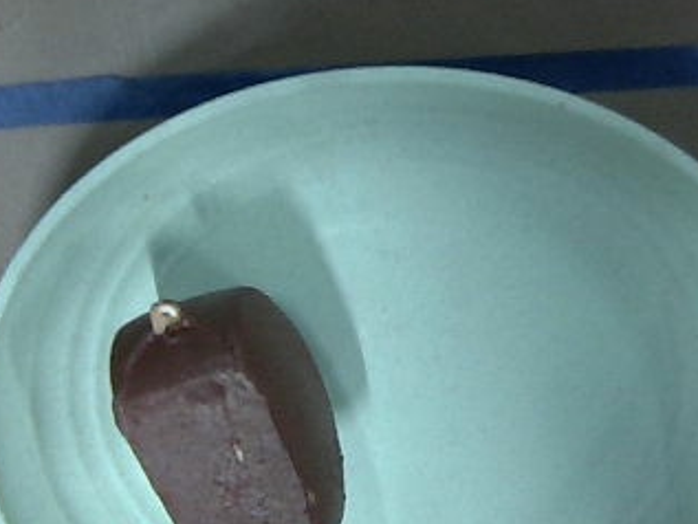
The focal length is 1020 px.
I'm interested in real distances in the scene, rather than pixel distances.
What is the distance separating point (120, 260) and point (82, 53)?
4.8cm

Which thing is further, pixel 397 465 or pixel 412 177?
pixel 397 465

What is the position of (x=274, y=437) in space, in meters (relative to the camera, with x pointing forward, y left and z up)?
(0.218, 0.015, -0.036)

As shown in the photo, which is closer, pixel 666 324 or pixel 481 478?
pixel 666 324

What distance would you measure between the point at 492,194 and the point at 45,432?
0.402 feet

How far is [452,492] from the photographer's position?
27.5cm

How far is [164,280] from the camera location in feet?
0.807

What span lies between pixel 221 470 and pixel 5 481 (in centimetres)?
6.3

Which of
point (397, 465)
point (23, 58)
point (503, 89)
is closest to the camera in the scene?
point (503, 89)

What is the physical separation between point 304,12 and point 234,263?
6.2 cm

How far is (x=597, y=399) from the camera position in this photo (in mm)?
258

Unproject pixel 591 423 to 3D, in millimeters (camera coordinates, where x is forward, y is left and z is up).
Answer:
(262, -62, -42)

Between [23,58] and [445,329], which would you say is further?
[445,329]

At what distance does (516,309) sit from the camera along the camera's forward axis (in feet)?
0.809

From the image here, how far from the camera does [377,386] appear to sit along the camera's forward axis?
26.0 cm

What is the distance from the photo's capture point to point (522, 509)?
0.276 m

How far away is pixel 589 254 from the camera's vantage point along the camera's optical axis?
0.780 feet

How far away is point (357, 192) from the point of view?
233 millimetres

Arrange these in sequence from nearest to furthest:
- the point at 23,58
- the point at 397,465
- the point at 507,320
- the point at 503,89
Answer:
1. the point at 503,89
2. the point at 23,58
3. the point at 507,320
4. the point at 397,465

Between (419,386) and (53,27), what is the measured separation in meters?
0.121

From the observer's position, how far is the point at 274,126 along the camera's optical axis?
0.708 feet

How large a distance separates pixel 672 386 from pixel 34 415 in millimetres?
156

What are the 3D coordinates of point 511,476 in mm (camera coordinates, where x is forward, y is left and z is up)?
(271, -43, -57)
